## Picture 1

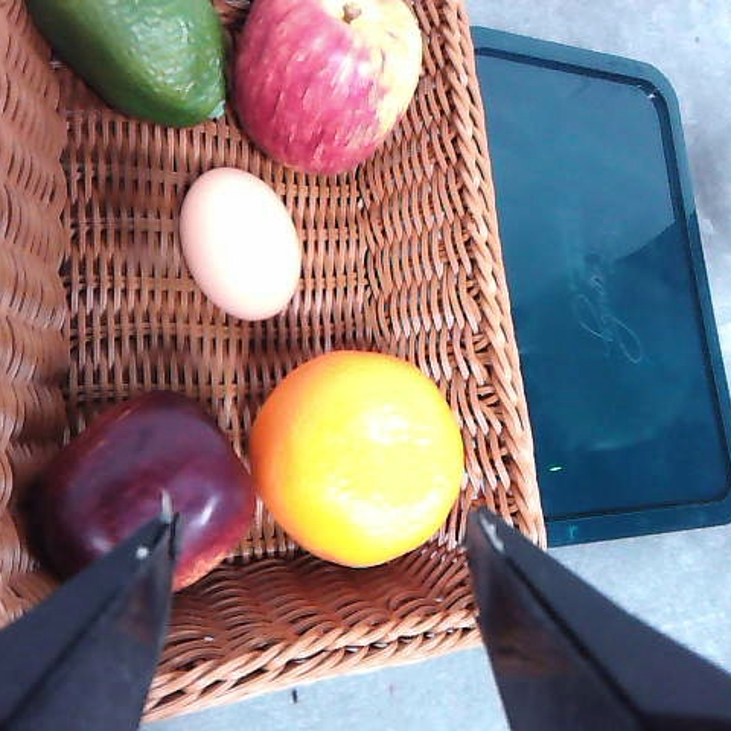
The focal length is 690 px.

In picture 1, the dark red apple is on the left.
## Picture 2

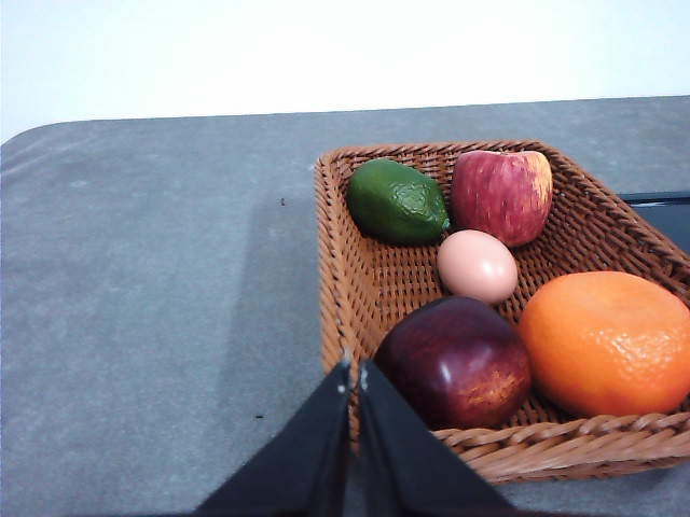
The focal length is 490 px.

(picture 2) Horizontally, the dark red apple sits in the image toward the right.
